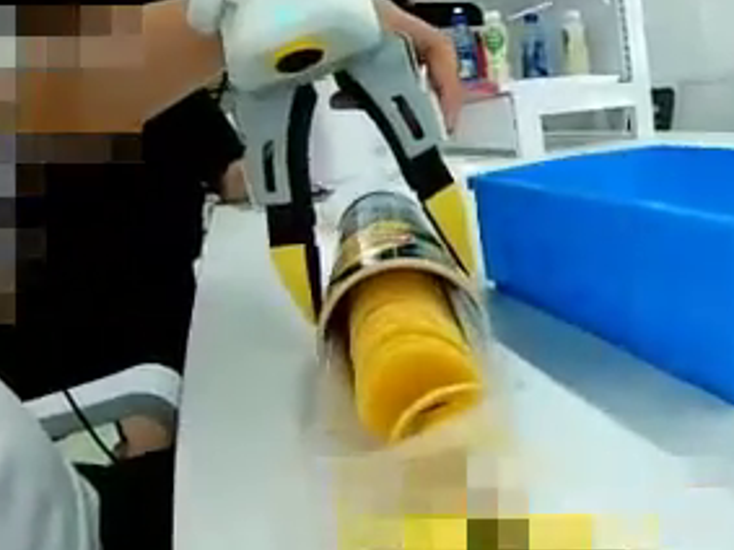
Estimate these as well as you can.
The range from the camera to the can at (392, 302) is 209mm.
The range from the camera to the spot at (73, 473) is 294mm.
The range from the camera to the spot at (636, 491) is 146mm.
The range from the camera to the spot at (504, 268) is 333mm.
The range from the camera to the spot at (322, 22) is 205mm.
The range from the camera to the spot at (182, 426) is 252mm.
